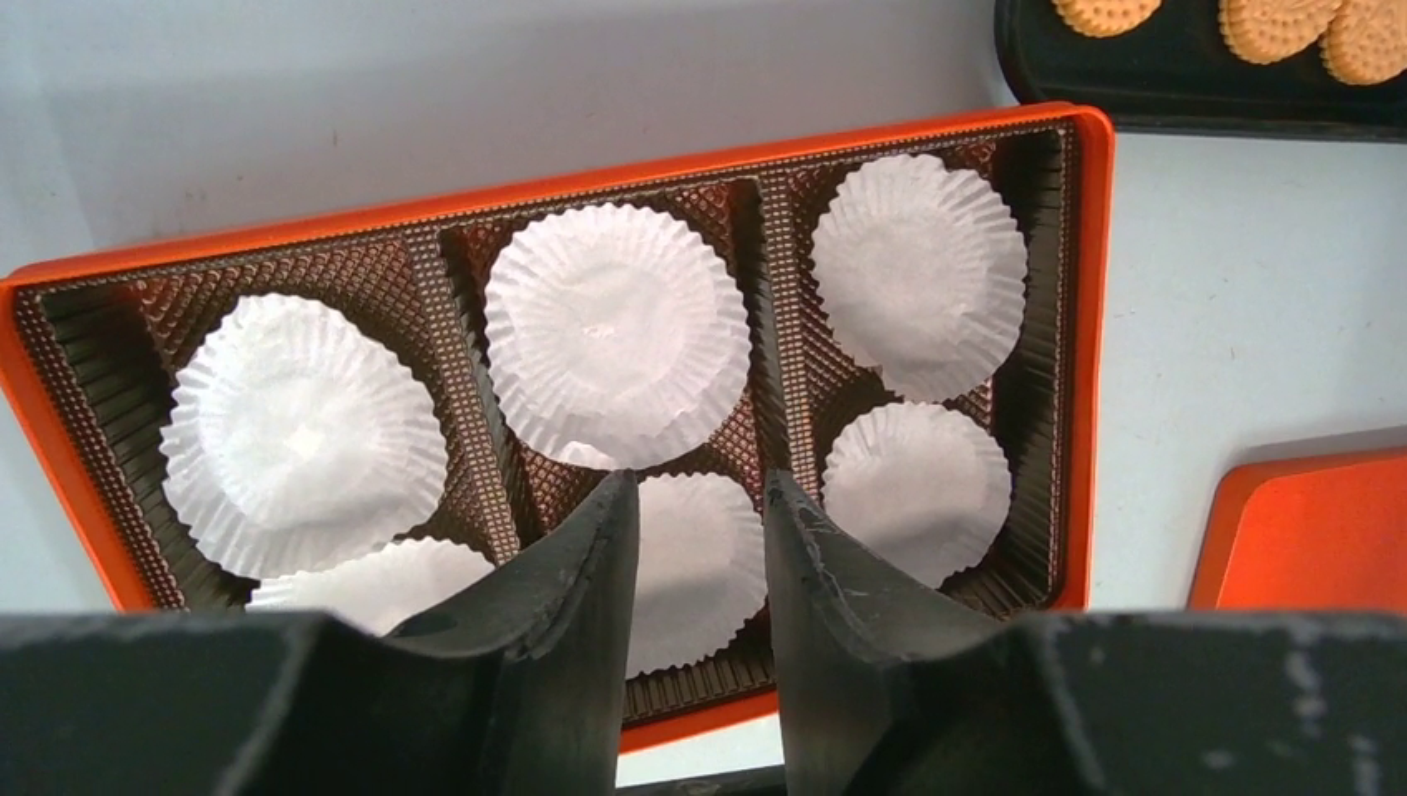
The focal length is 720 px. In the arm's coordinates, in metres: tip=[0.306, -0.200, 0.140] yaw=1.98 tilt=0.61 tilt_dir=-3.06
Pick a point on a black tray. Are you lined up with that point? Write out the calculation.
Black tray: at (1165, 78)
Where the gripper would land if it went straight down: (632, 351)
Offset right in the image ~ 0.214 m
Offset up in the image ~ 0.096 m
Image right, in the arm's axes = (cos(yaw), sin(yaw)) = (cos(1.98), sin(1.98)) = (-0.398, 0.917)
Image up, in the arm's axes = (-sin(yaw), cos(yaw)) = (-0.917, -0.398)
Move = offset right * image right + offset up * image up = 0.214 * (-0.398, 0.917) + 0.096 * (-0.917, -0.398) = (-0.173, 0.158) m
Target = tip + move = (0.306, -0.200) + (-0.173, 0.158) = (0.133, -0.042) m
Length of the move = sqrt((-0.173)**2 + 0.158**2) = 0.234 m
Lined up (within 0.02 m)? 0.234 >= 0.02, so no
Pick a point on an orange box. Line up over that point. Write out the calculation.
Orange box: at (1072, 125)
Where the gripper would land if it went straight down: (632, 351)
Offset right in the image ~ 0.140 m
Offset up in the image ~ 0.076 m
Image right, in the arm's axes = (cos(yaw), sin(yaw)) = (cos(1.98), sin(1.98)) = (-0.398, 0.917)
Image up, in the arm's axes = (-sin(yaw), cos(yaw)) = (-0.917, -0.398)
Move = offset right * image right + offset up * image up = 0.140 * (-0.398, 0.917) + 0.076 * (-0.917, -0.398) = (-0.125, 0.098) m
Target = tip + move = (0.306, -0.200) + (-0.125, 0.098) = (0.181, -0.102) m
Length of the move = sqrt((-0.125)**2 + 0.098**2) = 0.159 m
Lined up before the move (within 0.02 m)? 0.159 >= 0.02, so no
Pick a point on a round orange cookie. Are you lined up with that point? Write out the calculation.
Round orange cookie: at (1364, 42)
Where the gripper would land if it went straight down: (632, 351)
Offset right in the image ~ 0.290 m
Offset up in the image ~ 0.109 m
Image right, in the arm's axes = (cos(yaw), sin(yaw)) = (cos(1.98), sin(1.98)) = (-0.398, 0.917)
Image up, in the arm's axes = (-sin(yaw), cos(yaw)) = (-0.917, -0.398)
Move = offset right * image right + offset up * image up = 0.290 * (-0.398, 0.917) + 0.109 * (-0.917, -0.398) = (-0.215, 0.223) m
Target = tip + move = (0.306, -0.200) + (-0.215, 0.223) = (0.091, 0.023) m
Length of the move = sqrt((-0.215)**2 + 0.223**2) = 0.310 m
Lined up (within 0.02 m)? 0.310 >= 0.02, so no
